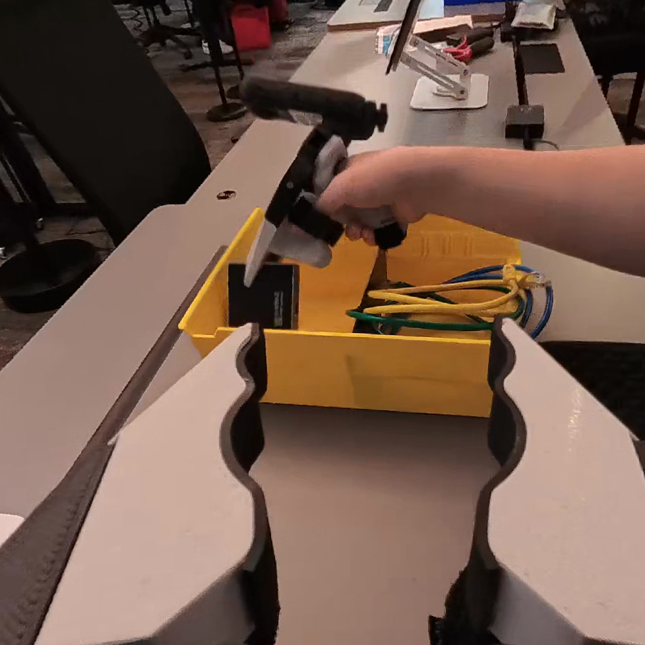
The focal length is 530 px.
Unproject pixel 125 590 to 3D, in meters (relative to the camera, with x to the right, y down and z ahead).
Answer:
(-0.025, 0.035, 0.069)

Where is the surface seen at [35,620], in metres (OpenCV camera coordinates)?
(-0.034, 0.037, 0.066)

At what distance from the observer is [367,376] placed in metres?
0.454

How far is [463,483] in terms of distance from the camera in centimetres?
41.4

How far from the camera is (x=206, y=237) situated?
2.643ft

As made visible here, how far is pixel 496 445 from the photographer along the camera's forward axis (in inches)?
4.00

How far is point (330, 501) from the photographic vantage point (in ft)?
1.383

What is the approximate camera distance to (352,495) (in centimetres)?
42.3

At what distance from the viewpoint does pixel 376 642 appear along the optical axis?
33.1cm

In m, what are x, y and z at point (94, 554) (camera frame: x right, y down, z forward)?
(-0.031, 0.032, 0.074)

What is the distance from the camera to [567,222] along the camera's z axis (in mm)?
402

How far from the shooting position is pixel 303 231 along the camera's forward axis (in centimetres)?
48.9
